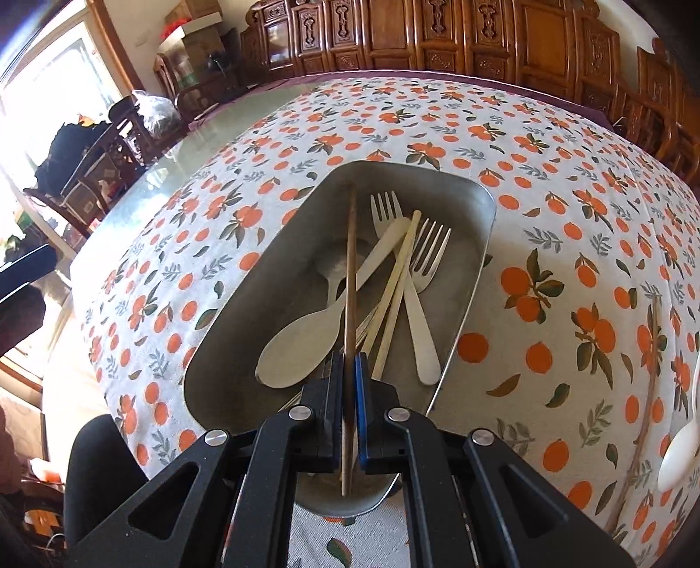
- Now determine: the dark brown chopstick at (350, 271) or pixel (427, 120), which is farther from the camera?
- Pixel (427, 120)
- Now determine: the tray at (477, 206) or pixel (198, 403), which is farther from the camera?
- The tray at (477, 206)
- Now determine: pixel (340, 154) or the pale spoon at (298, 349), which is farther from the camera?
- Pixel (340, 154)
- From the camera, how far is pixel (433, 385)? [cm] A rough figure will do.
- About 15 centimeters
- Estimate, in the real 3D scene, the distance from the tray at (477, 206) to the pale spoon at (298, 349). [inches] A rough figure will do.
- About 6 inches
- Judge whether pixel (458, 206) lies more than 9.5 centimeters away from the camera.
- Yes
